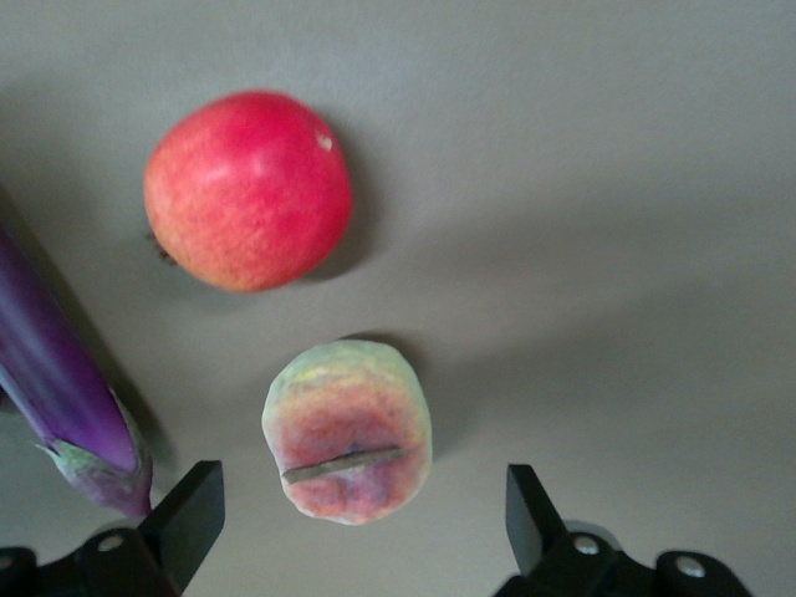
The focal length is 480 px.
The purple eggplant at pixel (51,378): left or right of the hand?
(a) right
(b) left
(b) left
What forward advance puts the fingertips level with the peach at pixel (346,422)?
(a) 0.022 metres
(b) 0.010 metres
(a) 0.022 metres
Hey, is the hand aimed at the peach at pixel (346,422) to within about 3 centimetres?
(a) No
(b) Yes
(b) Yes
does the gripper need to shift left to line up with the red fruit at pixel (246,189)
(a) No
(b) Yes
(b) Yes
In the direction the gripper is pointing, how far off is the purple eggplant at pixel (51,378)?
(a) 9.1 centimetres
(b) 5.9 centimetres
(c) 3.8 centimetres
(b) 5.9 centimetres
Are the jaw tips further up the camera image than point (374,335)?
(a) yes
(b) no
(b) no
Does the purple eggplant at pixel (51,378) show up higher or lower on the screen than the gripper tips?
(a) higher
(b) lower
(a) higher
